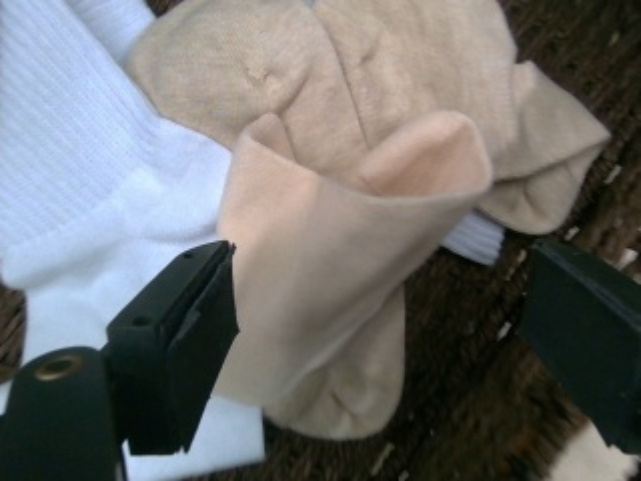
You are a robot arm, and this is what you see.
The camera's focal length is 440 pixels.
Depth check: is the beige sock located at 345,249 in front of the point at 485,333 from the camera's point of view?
Yes.
